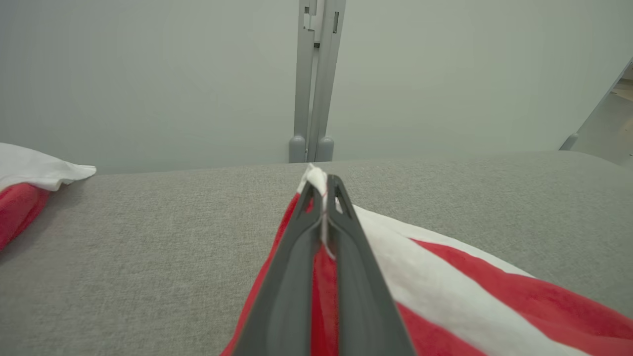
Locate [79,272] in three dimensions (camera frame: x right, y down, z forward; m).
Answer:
(-0.154, 0.066, 0.150)

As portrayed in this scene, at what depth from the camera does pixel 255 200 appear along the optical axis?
22.3 cm

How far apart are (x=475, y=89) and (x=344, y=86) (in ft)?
1.123

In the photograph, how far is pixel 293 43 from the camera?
454mm

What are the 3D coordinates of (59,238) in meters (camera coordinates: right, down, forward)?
(-0.189, 0.050, 0.169)

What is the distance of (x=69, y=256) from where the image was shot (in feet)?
0.518

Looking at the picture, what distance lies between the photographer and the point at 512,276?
15.7cm

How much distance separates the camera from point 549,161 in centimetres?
36.5

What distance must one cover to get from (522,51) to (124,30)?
2.704ft

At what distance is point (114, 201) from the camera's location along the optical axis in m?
0.207

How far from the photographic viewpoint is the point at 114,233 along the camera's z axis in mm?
177

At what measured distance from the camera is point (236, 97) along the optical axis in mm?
491

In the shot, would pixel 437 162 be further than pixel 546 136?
No

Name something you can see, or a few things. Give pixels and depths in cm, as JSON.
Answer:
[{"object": "grey post", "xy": [319, 98], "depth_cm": 52.7}]

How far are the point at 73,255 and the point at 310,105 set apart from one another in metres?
0.459

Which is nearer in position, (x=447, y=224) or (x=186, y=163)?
(x=447, y=224)

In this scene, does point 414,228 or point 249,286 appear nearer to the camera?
point 249,286
